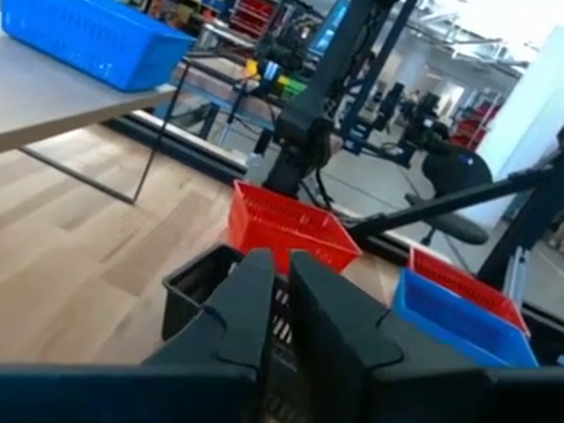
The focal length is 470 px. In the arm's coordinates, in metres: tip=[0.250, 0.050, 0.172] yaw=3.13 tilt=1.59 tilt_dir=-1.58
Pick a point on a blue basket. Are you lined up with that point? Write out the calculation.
Blue basket: at (61, 18)
Going straight down, the gripper lands: below the picture
Offset right in the picture: about -0.176 m
Offset up in the picture: about 0.323 m
Picture right, in the arm's axes = (cos(yaw), sin(yaw)) = (cos(3.13), sin(3.13)) = (-1.000, 0.012)
Picture up, in the arm's axes = (-sin(yaw), cos(yaw)) = (-0.012, -1.000)
Move = offset right * picture right + offset up * picture up = -0.176 * (-1.000, 0.012) + 0.323 * (-0.012, -1.000) = (0.172, -0.325) m
Target = tip + move = (0.250, 0.050) + (0.172, -0.325) = (0.422, -0.275) m
Distance to move = sqrt(0.172^2 + (-0.325)^2) = 0.368 m
Lined up (within 0.02 m)? 0.368 >= 0.02, so no
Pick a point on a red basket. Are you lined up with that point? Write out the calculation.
Red basket: at (257, 229)
Going straight down, the gripper lands: below the picture
Offset right in the picture: about 0.068 m
Offset up in the picture: about 0.403 m
Picture right, in the arm's axes = (cos(yaw), sin(yaw)) = (cos(3.13), sin(3.13)) = (-1.000, 0.012)
Picture up, in the arm's axes = (-sin(yaw), cos(yaw)) = (-0.012, -1.000)
Move = offset right * picture right + offset up * picture up = 0.068 * (-1.000, 0.012) + 0.403 * (-0.012, -1.000) = (-0.073, -0.402) m
Target = tip + move = (0.250, 0.050) + (-0.073, -0.402) = (0.177, -0.352) m
Distance to move = sqrt((-0.073)^2 + (-0.402)^2) = 0.409 m
Lined up (within 0.02 m)? 0.409 >= 0.02, so no
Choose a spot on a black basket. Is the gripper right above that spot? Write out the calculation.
Black basket: at (191, 279)
Going straight down, the gripper lands: below the picture
Offset right in the picture: about 0.006 m
Offset up in the picture: about 0.252 m
Picture right, in the arm's axes = (cos(yaw), sin(yaw)) = (cos(3.13), sin(3.13)) = (-1.000, 0.012)
Picture up, in the arm's axes = (-sin(yaw), cos(yaw)) = (-0.012, -1.000)
Move = offset right * picture right + offset up * picture up = 0.006 * (-1.000, 0.012) + 0.252 * (-0.012, -1.000) = (-0.009, -0.252) m
Target = tip + move = (0.250, 0.050) + (-0.009, -0.252) = (0.241, -0.202) m
Distance to move = sqrt((-0.009)^2 + (-0.252)^2) = 0.252 m
Lined up (within 0.02 m)? 0.252 >= 0.02, so no
